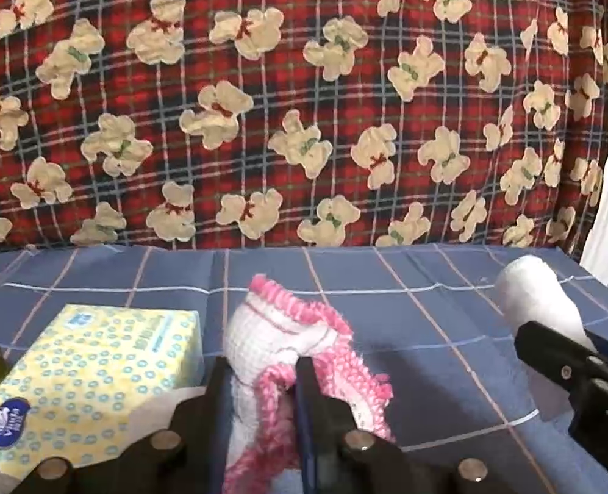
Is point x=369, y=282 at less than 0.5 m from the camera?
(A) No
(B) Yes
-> (B) Yes
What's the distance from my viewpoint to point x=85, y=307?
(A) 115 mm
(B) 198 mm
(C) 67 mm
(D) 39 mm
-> (B) 198 mm
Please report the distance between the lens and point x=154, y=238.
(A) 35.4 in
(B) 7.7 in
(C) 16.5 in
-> (C) 16.5 in
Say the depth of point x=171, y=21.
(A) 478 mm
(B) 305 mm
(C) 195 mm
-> (B) 305 mm
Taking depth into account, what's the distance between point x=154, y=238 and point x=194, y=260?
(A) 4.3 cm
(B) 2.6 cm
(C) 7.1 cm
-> (C) 7.1 cm
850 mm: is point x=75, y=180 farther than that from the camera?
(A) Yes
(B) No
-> (B) No
